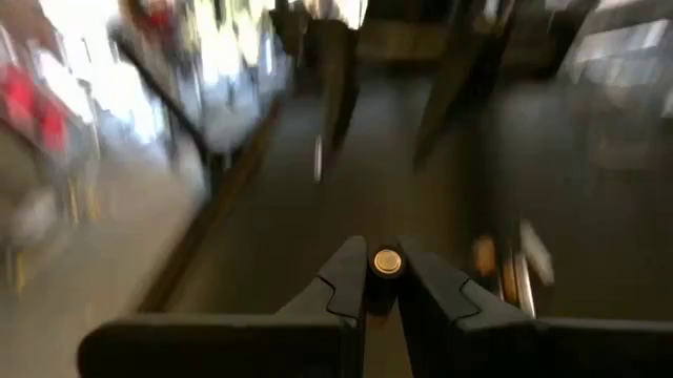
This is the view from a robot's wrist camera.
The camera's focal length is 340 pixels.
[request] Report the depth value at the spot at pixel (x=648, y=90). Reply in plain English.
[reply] Measured from the camera, the spot at pixel (x=648, y=90) is 383 mm away.
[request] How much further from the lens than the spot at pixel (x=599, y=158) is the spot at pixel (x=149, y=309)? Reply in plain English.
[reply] Behind the spot at pixel (x=599, y=158), at a greater camera distance, sits the spot at pixel (x=149, y=309), by 66 mm.
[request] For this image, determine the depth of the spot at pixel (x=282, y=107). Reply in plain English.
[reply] The scene depth at the spot at pixel (x=282, y=107) is 699 mm.
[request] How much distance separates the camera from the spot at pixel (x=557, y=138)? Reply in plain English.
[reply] From where the picture was taken, the spot at pixel (x=557, y=138) is about 383 mm away.
